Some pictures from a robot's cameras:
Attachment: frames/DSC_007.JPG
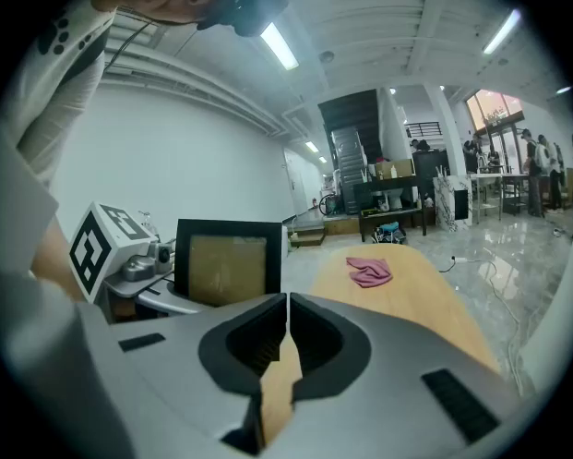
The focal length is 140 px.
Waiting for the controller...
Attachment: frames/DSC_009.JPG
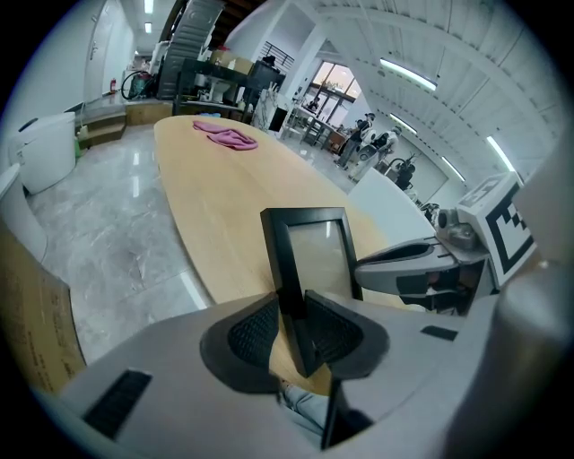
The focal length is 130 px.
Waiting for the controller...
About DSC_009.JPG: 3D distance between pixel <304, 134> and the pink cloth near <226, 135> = 3.8 m
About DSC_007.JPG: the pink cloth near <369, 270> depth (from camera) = 0.5 m
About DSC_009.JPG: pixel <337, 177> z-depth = 2.5 m
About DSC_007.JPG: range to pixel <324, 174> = 6.2 m
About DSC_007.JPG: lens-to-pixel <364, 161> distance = 2.2 m
